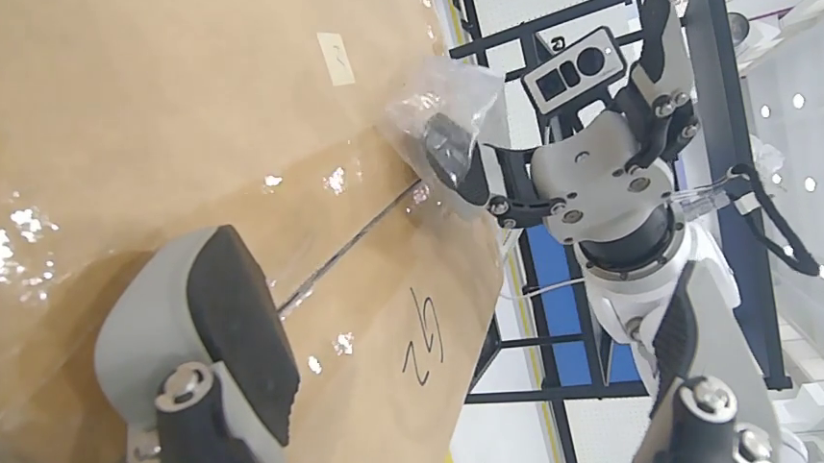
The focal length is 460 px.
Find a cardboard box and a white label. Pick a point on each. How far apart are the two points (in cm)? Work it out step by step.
Cardboard box: pixel (112, 61), depth ≈ 9.6 cm
White label: pixel (335, 51), depth ≈ 18.0 cm
Difference in the image plane ≈ 4.5 cm
Depth difference = 18.0 - 9.6 = 8.4 cm
Total distance = √(difference in the image plane² + depth difference²) = √(4.5² + 8.4²) = 9.5 cm
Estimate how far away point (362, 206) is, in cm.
18.2
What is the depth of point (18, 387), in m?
0.072
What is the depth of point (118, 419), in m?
0.086
